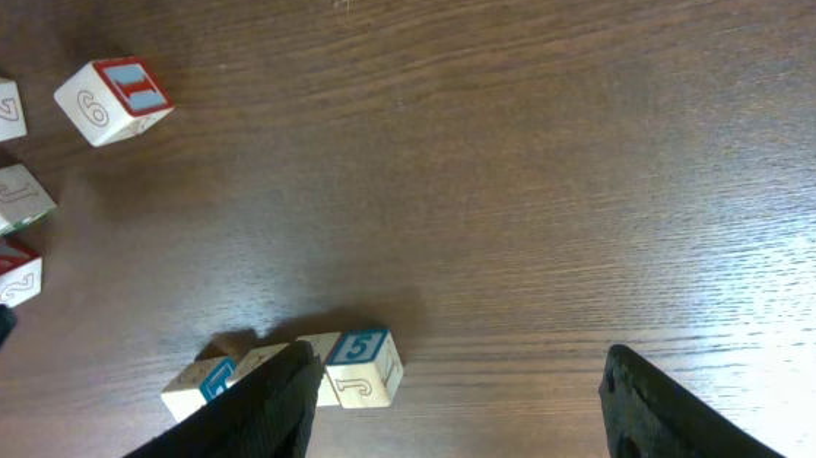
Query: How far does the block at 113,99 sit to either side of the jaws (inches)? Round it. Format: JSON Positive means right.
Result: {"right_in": -6}
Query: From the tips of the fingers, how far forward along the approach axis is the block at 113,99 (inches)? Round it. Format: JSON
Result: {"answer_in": 6}
